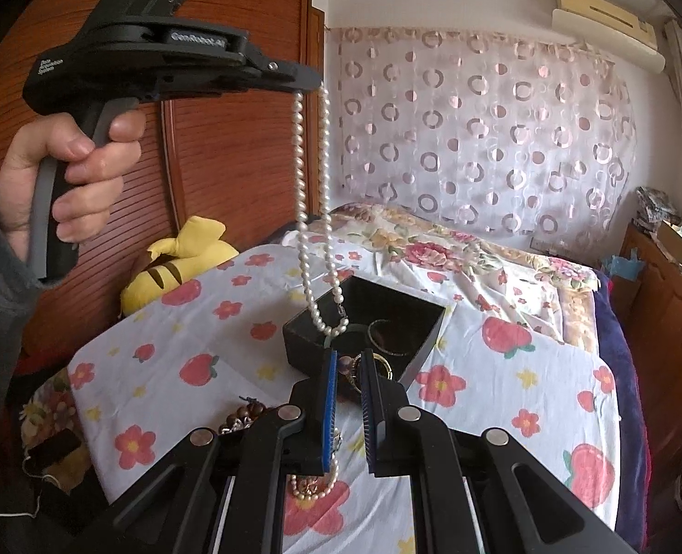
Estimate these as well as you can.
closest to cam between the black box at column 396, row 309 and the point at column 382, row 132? black box at column 396, row 309
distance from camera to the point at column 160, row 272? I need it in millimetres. 645
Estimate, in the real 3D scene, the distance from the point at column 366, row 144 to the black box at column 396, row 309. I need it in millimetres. 2051
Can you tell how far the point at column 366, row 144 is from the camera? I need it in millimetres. 2065
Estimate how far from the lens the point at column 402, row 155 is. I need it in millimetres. 1963
